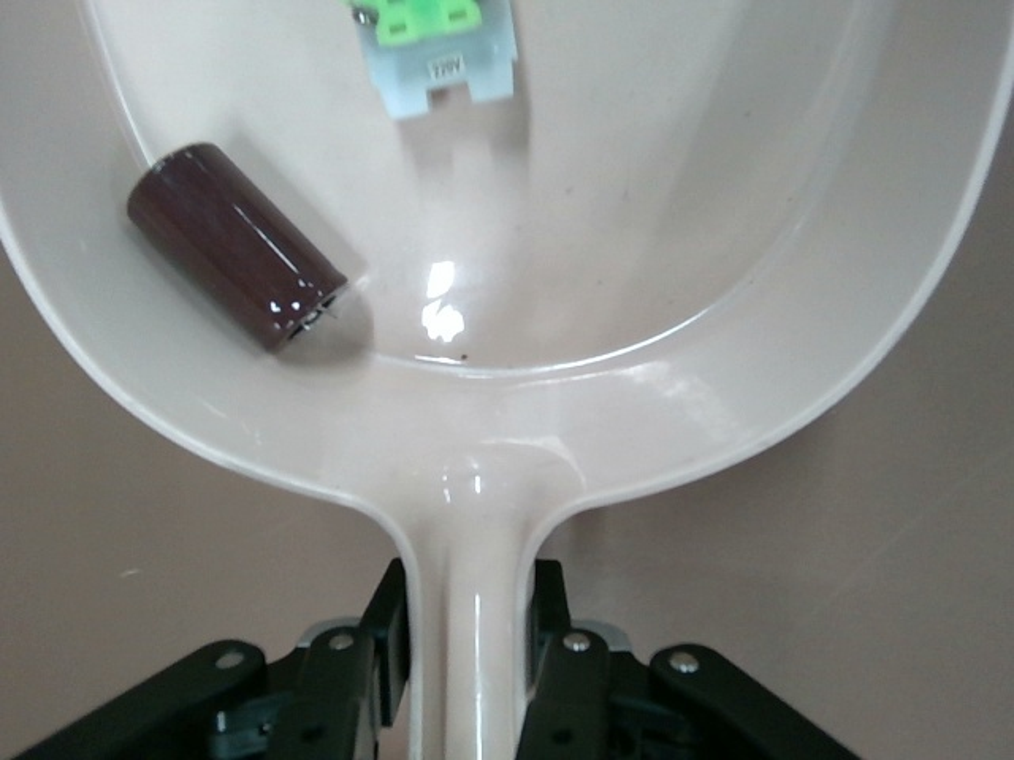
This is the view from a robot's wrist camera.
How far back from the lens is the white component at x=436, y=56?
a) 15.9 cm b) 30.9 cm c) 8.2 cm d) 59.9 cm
a) 15.9 cm
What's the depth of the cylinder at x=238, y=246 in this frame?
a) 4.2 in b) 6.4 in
b) 6.4 in
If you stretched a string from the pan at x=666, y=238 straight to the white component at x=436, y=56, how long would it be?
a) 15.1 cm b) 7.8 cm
b) 7.8 cm
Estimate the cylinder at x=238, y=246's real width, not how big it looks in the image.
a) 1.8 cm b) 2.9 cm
b) 2.9 cm
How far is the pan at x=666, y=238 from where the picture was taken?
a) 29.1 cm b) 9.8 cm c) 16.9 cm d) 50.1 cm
c) 16.9 cm
